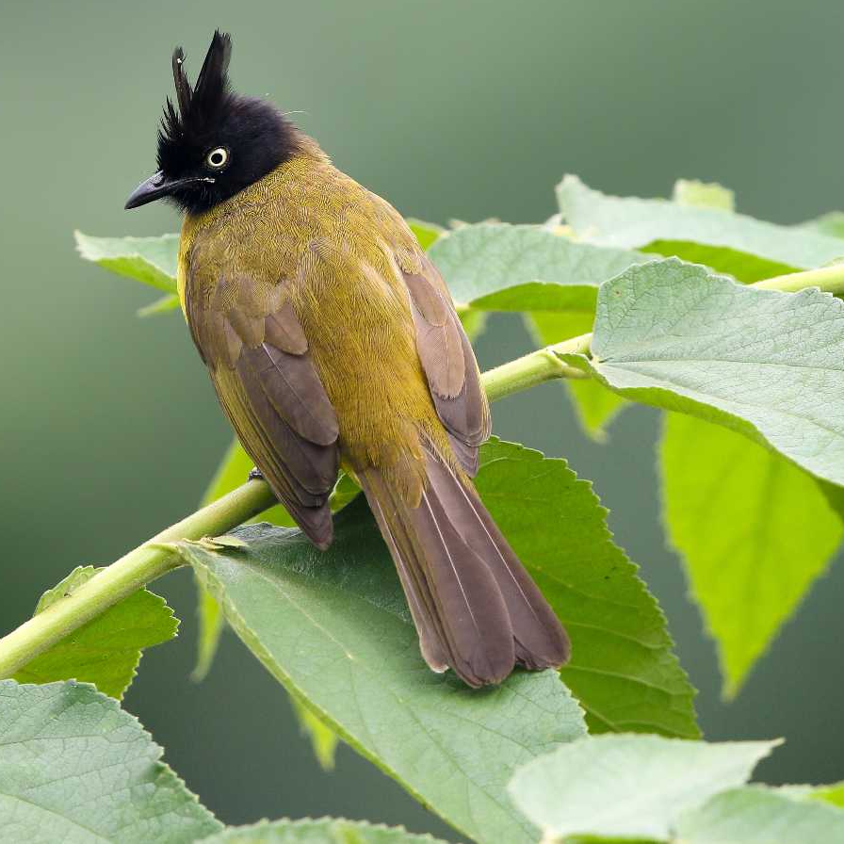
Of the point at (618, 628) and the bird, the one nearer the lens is the point at (618, 628).
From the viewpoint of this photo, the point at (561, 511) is 60.6 cm away.
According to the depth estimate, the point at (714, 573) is 72.3 cm from the camera.
